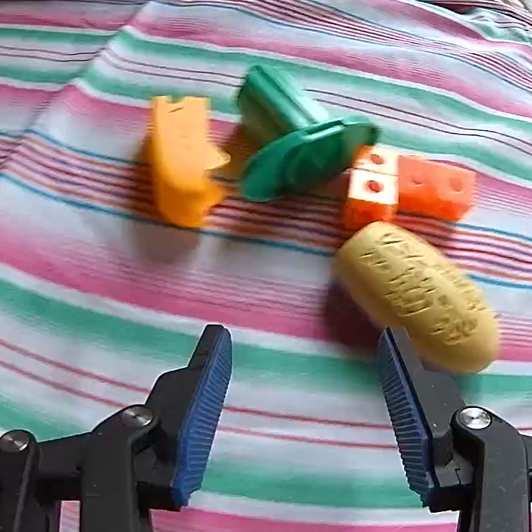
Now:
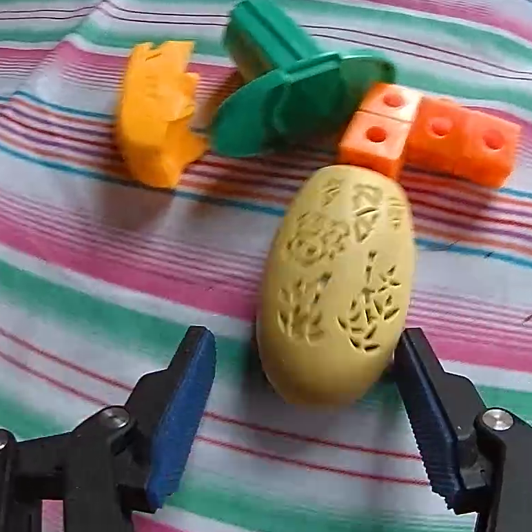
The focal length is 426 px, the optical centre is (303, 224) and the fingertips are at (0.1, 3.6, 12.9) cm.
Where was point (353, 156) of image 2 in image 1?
[357, 204]
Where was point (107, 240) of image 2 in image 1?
[144, 272]
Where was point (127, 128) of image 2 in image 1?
[168, 174]
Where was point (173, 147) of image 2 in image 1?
[208, 193]
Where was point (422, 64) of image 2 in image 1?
[390, 124]
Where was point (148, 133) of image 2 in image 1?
[190, 180]
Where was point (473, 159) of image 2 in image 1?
[441, 201]
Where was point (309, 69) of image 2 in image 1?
[320, 132]
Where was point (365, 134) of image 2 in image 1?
[365, 186]
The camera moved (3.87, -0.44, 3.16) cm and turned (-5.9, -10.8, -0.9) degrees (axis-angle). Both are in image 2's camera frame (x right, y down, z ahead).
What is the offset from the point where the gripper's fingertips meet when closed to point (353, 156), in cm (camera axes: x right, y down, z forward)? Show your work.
Match in image 1: (357, 204)
Lens distortion: small
Without the rotation = (357, 204) rotated by (5.9, 10.8, 0.9) degrees = (443, 159)
Parallax in x = 443 - 353 = 90 px
Pixels from centre = 443 - 303 = 140 px
Depth = (focal length * move right - pixels from centre * move ahead) / parallax = (426 * 3.87 - 140 * 3.16) / 90 = (1648.62 - 442.4) / 90 = 1206.22 / 90 = 13.4 cm
Right of the camera = (x - centre x) * depth / focal length = (353 - 303) * 13.4 / 426 = 1.6 cm
Down from the camera = (y - centre y) * depth / focal length = (156 - 224) * 13.4 / 426 = -2.1 cm
Offset = (right, down, depth) - fingertips = (1.6, -2.1, 13.4) - (0.1, 3.6, 12.9) = (1.5, -5.7, 0.5) cm
Between the fingers? no
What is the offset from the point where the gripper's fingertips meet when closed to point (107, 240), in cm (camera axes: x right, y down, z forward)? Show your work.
Match in image 1: (144, 272)
Lens distortion: noticeable, but triangulation still works here
Without the rotation = (144, 272) rotated by (5.9, 10.8, 0.9) degrees = (231, 225)
Parallax in x = 231 - 107 = 124 px
Pixels from centre = 231 - 303 = -72 px
Depth = (focal length * move right - pixels from centre * move ahead) / parallax = (426 * 3.87 - (-72) * 3.16) / 124 = (1648.62 - (-227.52)) / 124 = 1876.14 / 124 = 15.1 cm
Right of the camera ~ -7.5 cm
Down from the camera ~ 0.6 cm
Offset = (right, down, depth) - fingertips = (-7.5, 0.6, 15.1) - (0.1, 3.6, 12.9) = (-7.6, -3.0, 2.2) cm
Between the fingers? no
